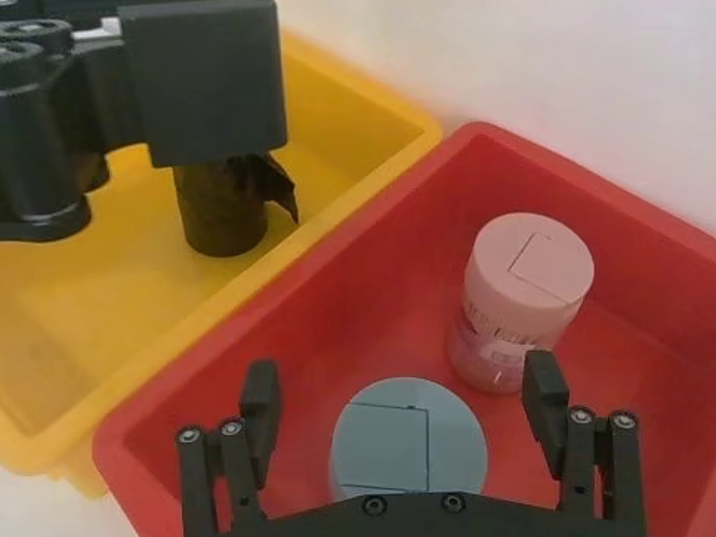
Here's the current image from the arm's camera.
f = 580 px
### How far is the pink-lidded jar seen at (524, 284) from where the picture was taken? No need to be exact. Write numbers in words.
two hundred twenty-seven millimetres

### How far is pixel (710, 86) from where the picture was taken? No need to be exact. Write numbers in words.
two hundred thirty-eight millimetres

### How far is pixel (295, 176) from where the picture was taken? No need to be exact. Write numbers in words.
three hundred sixty-five millimetres

